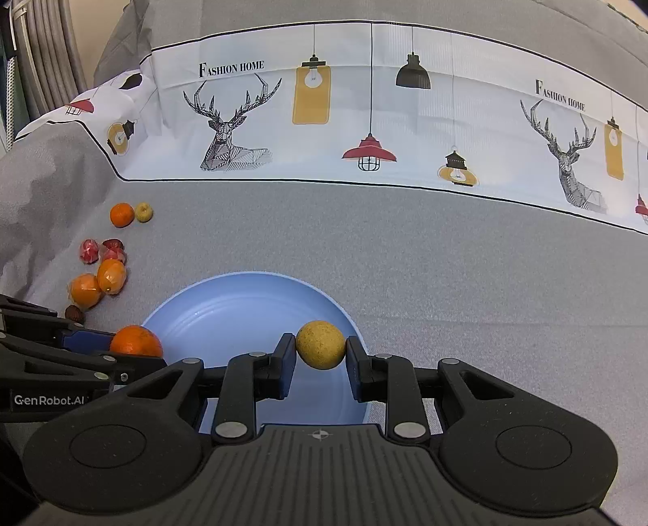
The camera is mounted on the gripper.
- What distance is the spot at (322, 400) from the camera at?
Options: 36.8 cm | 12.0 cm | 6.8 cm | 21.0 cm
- 21.0 cm
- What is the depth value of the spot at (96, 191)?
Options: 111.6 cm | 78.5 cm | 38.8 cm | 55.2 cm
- 38.8 cm
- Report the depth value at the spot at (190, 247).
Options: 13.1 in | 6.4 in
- 13.1 in
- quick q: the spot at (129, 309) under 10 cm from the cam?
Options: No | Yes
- No
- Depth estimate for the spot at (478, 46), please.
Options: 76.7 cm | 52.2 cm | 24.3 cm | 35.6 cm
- 35.6 cm
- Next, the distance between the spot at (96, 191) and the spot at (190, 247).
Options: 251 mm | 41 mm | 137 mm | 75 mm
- 251 mm
